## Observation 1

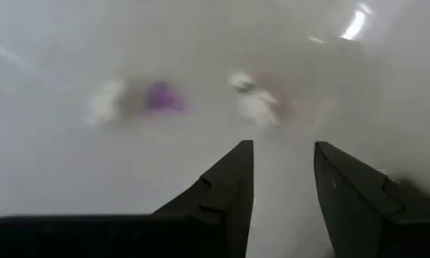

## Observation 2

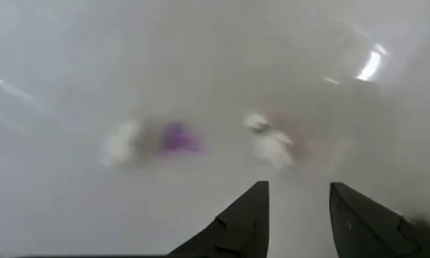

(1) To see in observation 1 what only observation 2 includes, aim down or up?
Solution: Up
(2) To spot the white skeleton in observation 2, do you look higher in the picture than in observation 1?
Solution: No
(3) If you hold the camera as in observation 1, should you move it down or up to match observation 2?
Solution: Up
